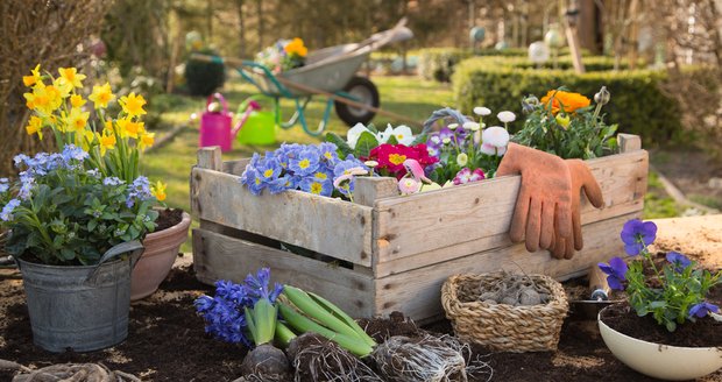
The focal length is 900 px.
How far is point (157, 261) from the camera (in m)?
3.09
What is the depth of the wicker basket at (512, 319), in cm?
263.7
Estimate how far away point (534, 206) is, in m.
3.12
